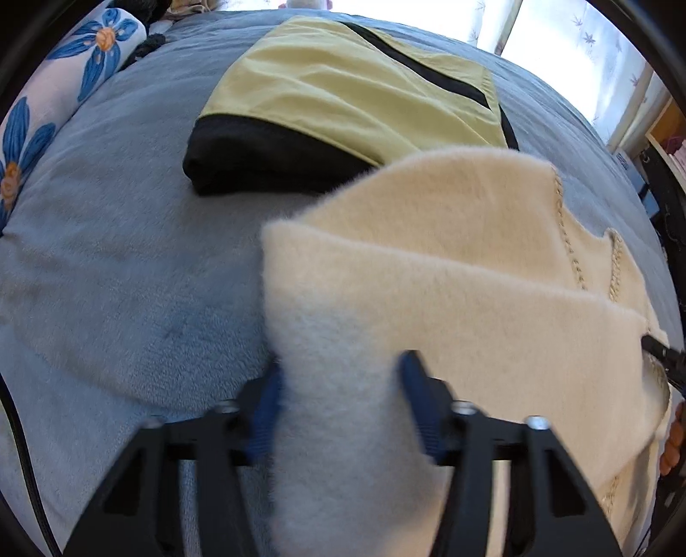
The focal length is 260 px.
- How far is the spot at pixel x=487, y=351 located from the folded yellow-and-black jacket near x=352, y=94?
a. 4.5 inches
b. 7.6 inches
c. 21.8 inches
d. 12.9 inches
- b
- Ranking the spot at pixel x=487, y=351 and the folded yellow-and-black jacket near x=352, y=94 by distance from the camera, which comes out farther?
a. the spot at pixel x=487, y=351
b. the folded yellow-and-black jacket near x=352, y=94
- b
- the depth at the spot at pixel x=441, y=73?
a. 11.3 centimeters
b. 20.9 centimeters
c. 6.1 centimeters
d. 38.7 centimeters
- b
